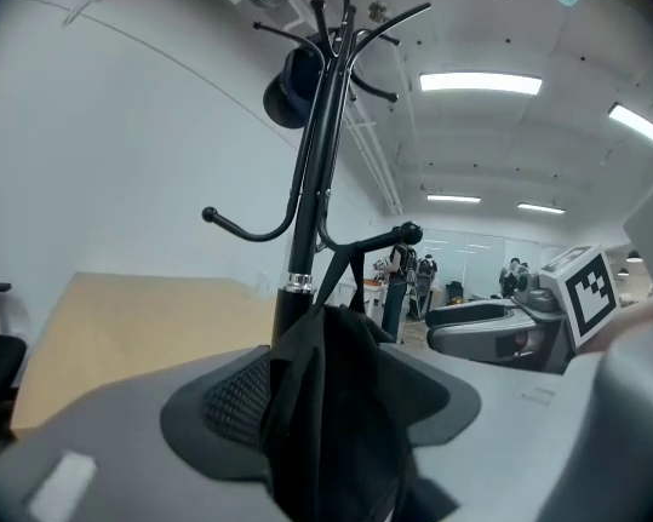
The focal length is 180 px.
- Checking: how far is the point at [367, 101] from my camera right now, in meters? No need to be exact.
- About 2.05 m.
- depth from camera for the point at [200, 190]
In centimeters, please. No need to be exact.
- About 100 cm.
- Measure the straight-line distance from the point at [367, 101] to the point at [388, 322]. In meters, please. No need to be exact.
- About 3.03 m.
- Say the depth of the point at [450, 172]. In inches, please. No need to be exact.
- About 136 in.
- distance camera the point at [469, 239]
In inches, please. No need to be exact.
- About 152 in.
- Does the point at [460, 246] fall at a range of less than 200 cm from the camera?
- No.
